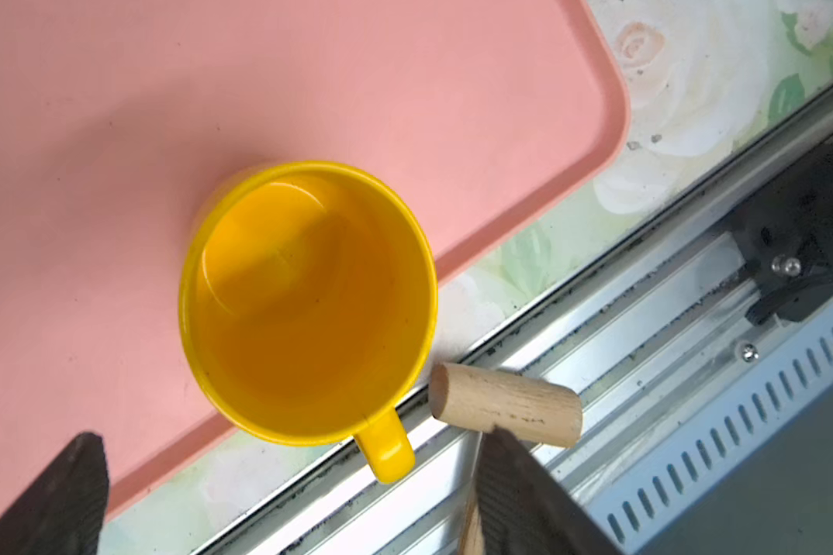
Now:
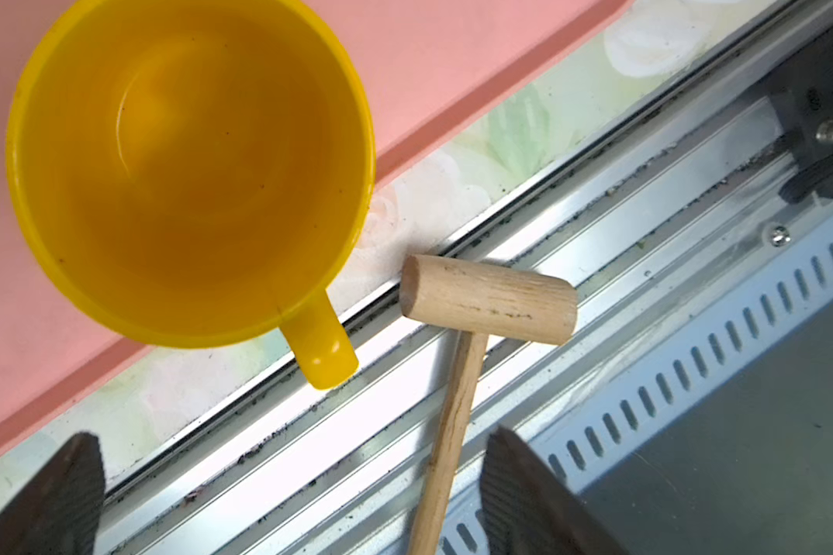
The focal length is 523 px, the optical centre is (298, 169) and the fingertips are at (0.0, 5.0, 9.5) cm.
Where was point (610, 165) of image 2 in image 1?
[603, 286]
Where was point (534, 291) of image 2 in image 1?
[544, 398]
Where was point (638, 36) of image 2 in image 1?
[621, 181]
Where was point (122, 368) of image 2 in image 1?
[190, 461]
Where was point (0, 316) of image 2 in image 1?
[86, 410]
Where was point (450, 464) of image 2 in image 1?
out of view
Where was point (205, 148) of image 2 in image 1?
[273, 269]
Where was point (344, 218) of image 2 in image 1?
[412, 344]
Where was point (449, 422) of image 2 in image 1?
[473, 518]
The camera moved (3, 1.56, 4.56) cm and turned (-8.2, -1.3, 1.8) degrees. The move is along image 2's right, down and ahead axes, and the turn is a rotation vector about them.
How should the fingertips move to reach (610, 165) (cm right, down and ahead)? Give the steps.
Same point in image 1: (603, 286)
Lens distortion: small, but non-square pixels can throw off triangulation
Depth ≈ 23.8 cm
Right of the camera = (x - centre x) * depth / focal length = (610 - 298) * 23.8 / 523 = 14.2 cm
Down from the camera = (y - centre y) * depth / focal length = (165 - 169) * 23.8 / 523 = -0.2 cm
From the fingertips = (right, down, depth) - fingertips = (14.2, -0.2, 23.8) - (0.0, 5.0, 9.5) = (14.2, -5.2, 14.3) cm
Would closing now pinch that exact spot? no
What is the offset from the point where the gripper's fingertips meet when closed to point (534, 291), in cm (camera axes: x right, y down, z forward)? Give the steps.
Same point in image 1: (544, 398)
Lens distortion: small
Without the rotation = (544, 398) rotated by (8.2, 1.3, -1.8) degrees = (552, 308)
Shift in x = 552 - 534 = 18 px
Pixels from centre = 552 - 298 = 254 px
Depth = (focal length * move right - pixels from centre * move ahead) / shift = (523 * 3 - 254 * 4.56) / 18 = (1569 - 1158.24) / 18 = 410.76 / 18 = 22.8 cm
Right of the camera ≈ 10.3 cm
Down from the camera ≈ 5.0 cm
From the fingertips = (right, down, depth) - fingertips = (10.3, 5.0, 22.8) - (0.0, 5.0, 9.5) = (10.3, 0.0, 13.3) cm
Would closing now pinch that exact spot? no
